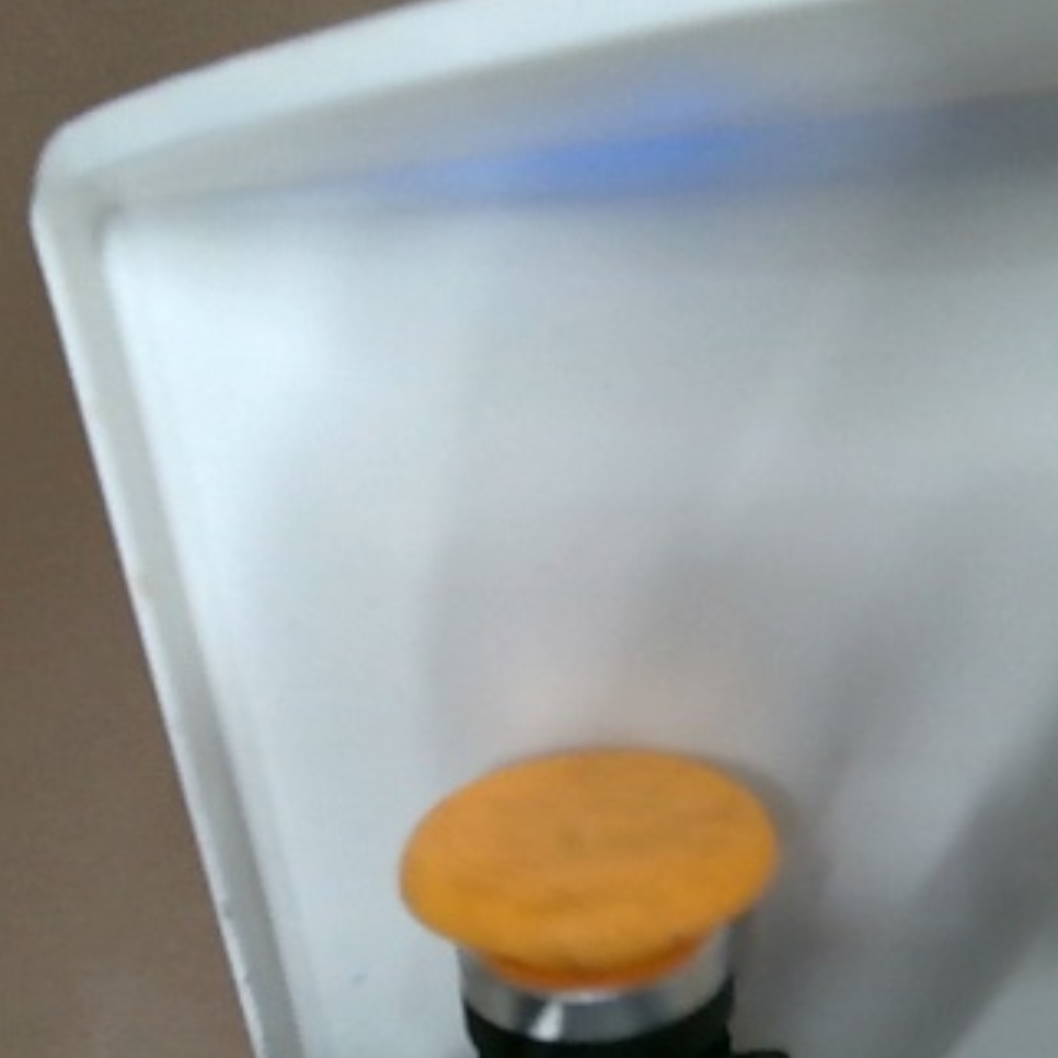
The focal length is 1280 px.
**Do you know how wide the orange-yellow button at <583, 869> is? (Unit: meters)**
Roughly 0.038 m.

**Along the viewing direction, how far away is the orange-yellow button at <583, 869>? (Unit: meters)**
Roughly 0.128 m.

